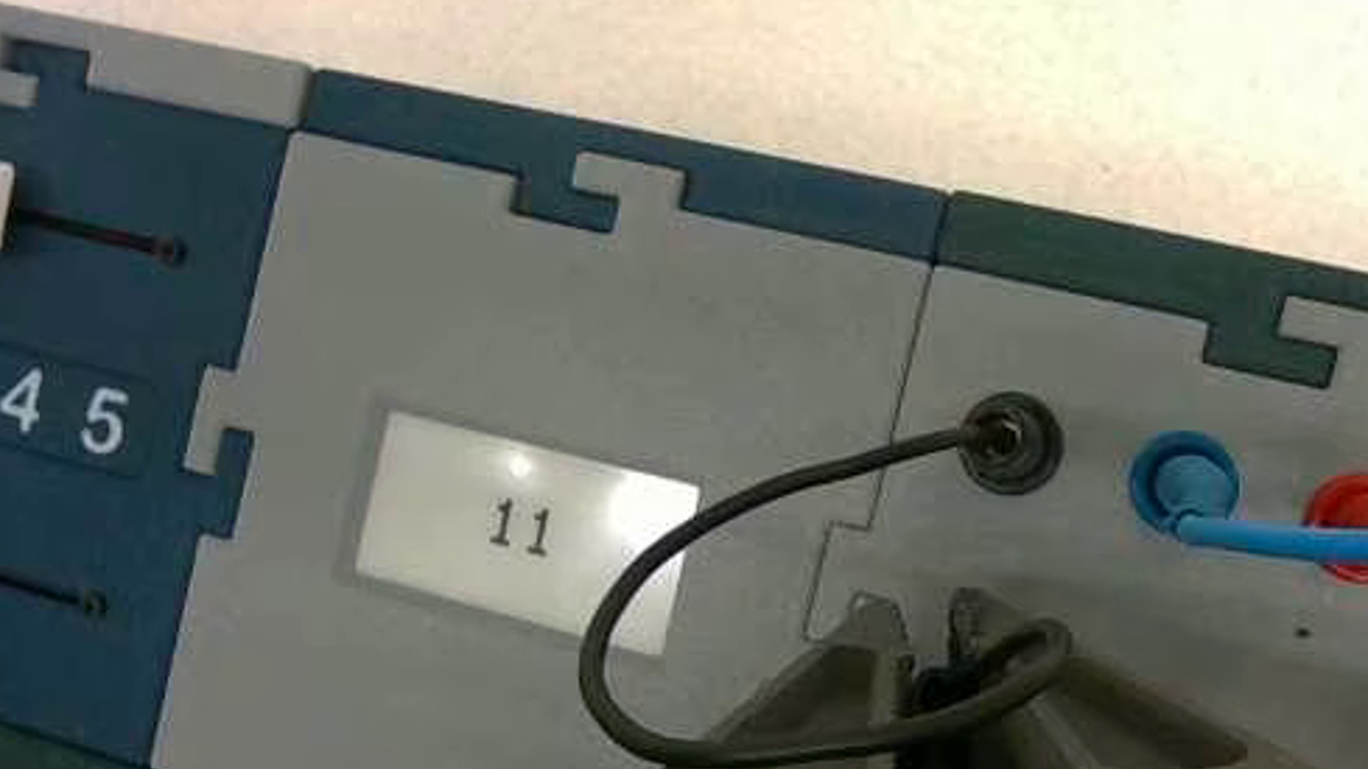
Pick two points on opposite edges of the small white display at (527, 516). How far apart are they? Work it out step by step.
Actual span ≈ 2.5 cm
Edges: (503, 613), (545, 447)
Apparent span = √((545 - 503)² + (613 - 447)²) = 171 px
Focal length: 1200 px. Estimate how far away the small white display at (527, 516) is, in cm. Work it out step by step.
Depth = focal length · actual span / apparent span = 1200 · 2.5 / 171 = 17.5 cm
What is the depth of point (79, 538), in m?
0.185
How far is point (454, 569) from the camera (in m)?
0.176
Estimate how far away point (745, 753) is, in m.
0.091
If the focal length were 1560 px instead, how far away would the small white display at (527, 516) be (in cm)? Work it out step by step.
Depth = focal length · actual span / apparent span = 1560 · 2.5 / 171 = 22.8 cm
